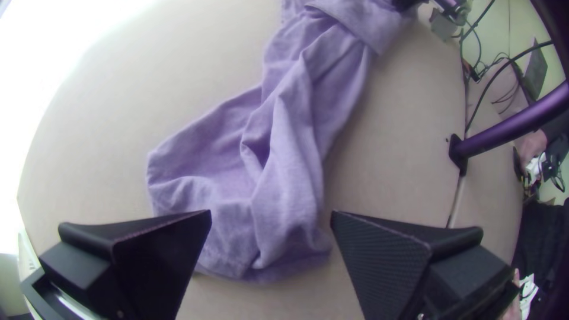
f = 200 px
**Question:** In three-dimensional space, how far apart are the spot at (255, 289) and the spot at (387, 183) in centimetres?
**Answer:** 18.5

**Question:** Please tell me whether the spot at (370, 252) or the spot at (182, 80) is farther from the camera.
**Answer:** spot at (182, 80)

**Question:** Which sits closer to the camera, the spot at (381, 149) or the spot at (232, 297), in this frame?
**Answer:** spot at (232, 297)

**Question:** distance camera the spot at (255, 289)
Answer in centimetres.
**Answer:** 17.9

**Question:** What distance separates the spot at (387, 183) from the camera in centimetres?
**Answer:** 20.6

**Question:** What is the direct line distance between the spot at (232, 297) and the spot at (381, 149) in centimetres?
**Answer:** 23.3

